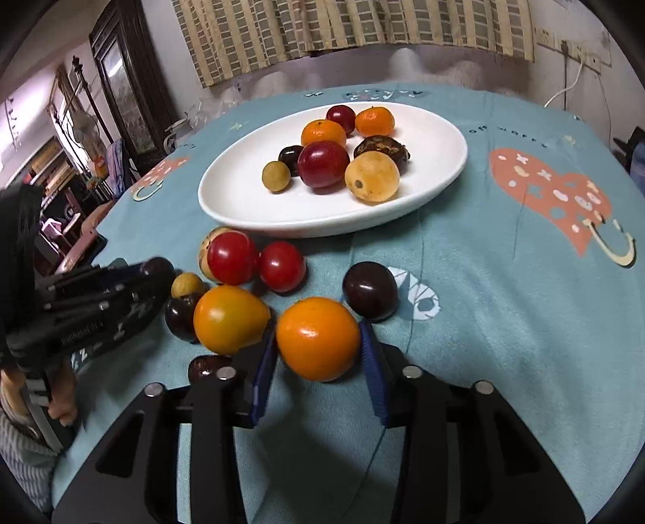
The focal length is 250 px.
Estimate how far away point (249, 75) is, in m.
0.899
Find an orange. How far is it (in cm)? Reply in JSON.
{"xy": [317, 333], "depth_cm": 9.7}
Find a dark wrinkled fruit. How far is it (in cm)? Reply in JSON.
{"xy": [383, 144], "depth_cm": 18.4}
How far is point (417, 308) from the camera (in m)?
0.120
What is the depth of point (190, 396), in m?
0.066
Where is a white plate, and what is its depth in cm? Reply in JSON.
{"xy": [231, 193], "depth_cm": 22.7}
